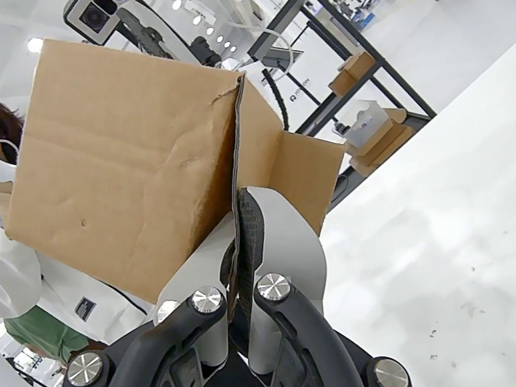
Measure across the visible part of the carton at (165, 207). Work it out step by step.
Physical span ≈ 9.5 cm
Edges: (142, 298), (201, 67)
Span in the image = √((201 − 142)² + (298 − 67)²) = 238 px
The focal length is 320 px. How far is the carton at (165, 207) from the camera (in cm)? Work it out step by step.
Depth = focal length × physical span ÷ span in the image = 320 × 9.5 ÷ 238 = 12.8 cm
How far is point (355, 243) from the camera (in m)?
0.460
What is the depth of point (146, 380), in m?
0.069
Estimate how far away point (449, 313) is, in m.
0.258
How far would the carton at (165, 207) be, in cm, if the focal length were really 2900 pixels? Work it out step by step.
Depth = focal length × physical span ÷ span in the image = 2900 × 9.5 ÷ 238 = 115.8 cm
